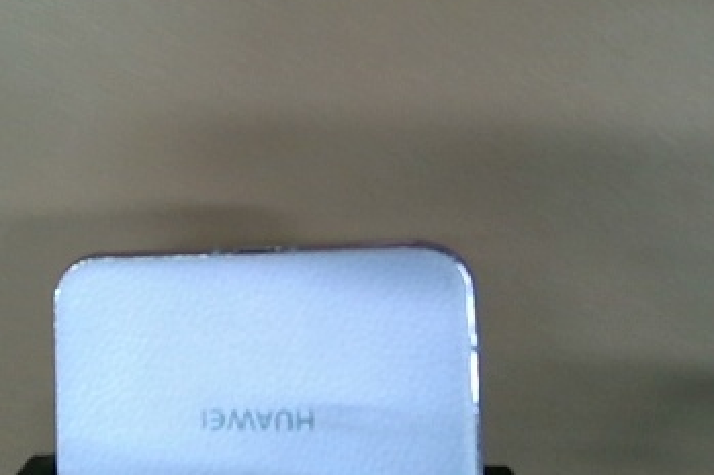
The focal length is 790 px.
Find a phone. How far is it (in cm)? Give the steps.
Position in the image: (271, 453)
Edges: (60, 474), (481, 466)
Apparent size = sqrt((481 - 60)^2 + (474 - 466)^2) = 421 px
True size: about 7.2 cm
Distance = focal length * true size / apparent size = 790 * 7.2 / 421 = 13.5 cm
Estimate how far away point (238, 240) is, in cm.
19.4
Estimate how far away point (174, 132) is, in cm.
18.9
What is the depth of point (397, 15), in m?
0.189
